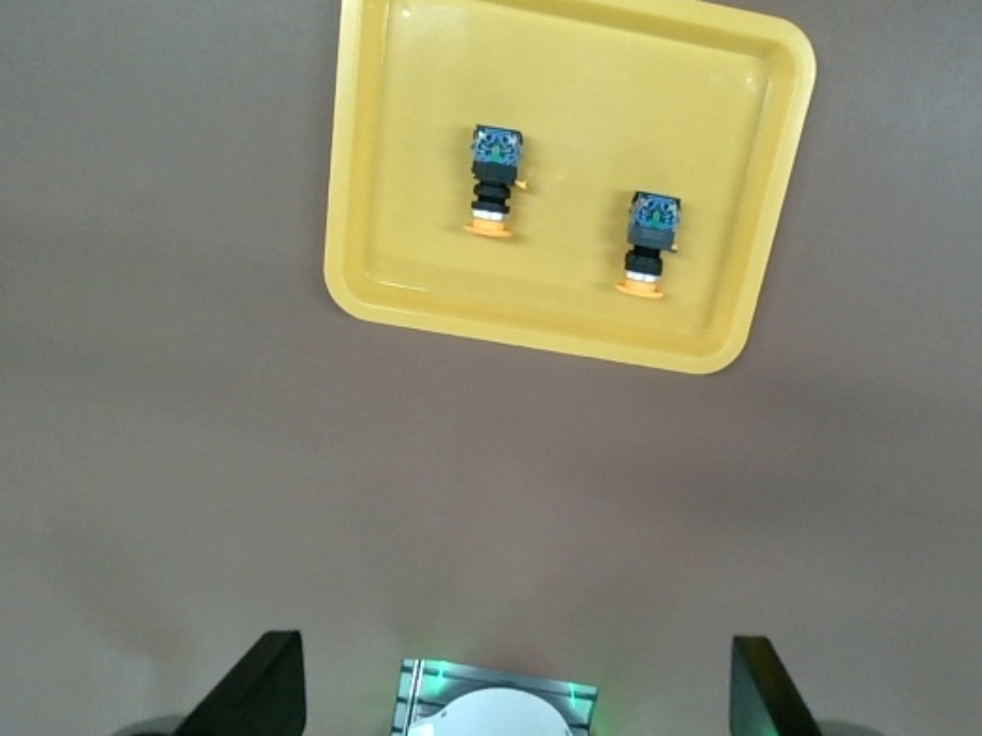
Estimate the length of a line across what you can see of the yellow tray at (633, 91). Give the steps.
Actual size ≈ 33.0 cm
Edge pixels: (335, 121), (780, 205)
Size in pixels = √((780 - 335)² + (205 - 121)²) = 453 px
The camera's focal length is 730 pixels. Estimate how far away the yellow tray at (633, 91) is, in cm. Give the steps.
Depth = focal length · actual size / size in pixels = 730 · 33.0 / 453 = 53.2 cm
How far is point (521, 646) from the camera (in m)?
0.71
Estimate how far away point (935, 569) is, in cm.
68.7
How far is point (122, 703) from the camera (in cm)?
71.9
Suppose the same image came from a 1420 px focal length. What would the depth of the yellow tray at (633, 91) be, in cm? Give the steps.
Depth = focal length · actual size / size in pixels = 1420 · 33.0 / 453 = 103.4 cm
